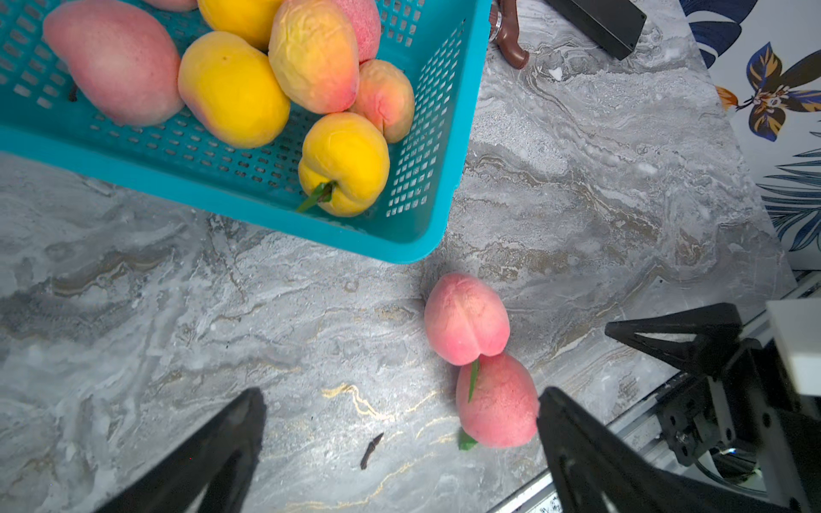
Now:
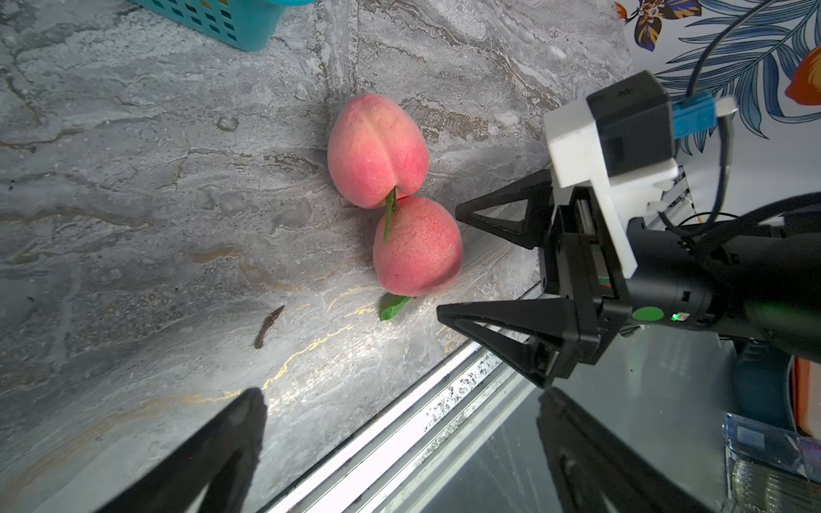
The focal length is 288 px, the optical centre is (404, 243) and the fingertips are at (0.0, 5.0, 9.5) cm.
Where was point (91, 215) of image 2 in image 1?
[266, 363]
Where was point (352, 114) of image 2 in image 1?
[447, 298]
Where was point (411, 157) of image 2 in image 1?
[495, 340]
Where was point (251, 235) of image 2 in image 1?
[362, 374]
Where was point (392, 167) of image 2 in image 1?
[478, 345]
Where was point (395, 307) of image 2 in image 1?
[473, 443]
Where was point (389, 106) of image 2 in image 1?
[478, 294]
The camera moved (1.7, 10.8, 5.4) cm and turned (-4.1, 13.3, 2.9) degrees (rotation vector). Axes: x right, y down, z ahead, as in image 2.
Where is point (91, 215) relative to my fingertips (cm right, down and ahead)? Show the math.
Same point in image 1: (266, 363)
Lens distortion: small, but non-square pixels can throw off triangulation
Depth by eye ≈ 17.7 cm
Right of the camera = (x − centre x) × depth ÷ focal length = (91 − 404) × 17.7 ÷ 288 = -19.2 cm
Down from the camera = (y − centre y) × depth ÷ focal length = (215 − 243) × 17.7 ÷ 288 = -1.7 cm
Offset = (right, down, depth) − fingertips = (-19.2, -1.7, 17.7) − (0.0, 5.0, 9.5) = (-19.2, -6.7, 8.2) cm
If I closed now, would that point be between the fingertips? no
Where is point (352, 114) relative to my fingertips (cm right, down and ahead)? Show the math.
Same point in image 1: (447, 298)
Lens distortion: small
Corrected for the turn = (447, 298) rotated by (4.1, -13.3, -2.9) degrees = (382, 276)
Shift in y = 276 − 114 = 162 px
Pixels from centre = 276 − 243 = 33 px
Depth = (focal length × move down − pixels from centre × move ahead) ÷ shift = (288 × 10.8 − 33 × 5.4) ÷ 162 = (3110.4 − 178.2) ÷ 162 = 2932.2 ÷ 162 = 18.1 cm
Right of the camera ≈ -3.2 cm
Down from the camera ≈ -7.6 cm
Offset = (right, down, depth) − fingertips = (-3.2, -7.6, 18.1) − (0.0, 5.0, 9.5) = (-3.2, -12.6, 8.6) cm
If I closed now, would that point be between the fingertips? no
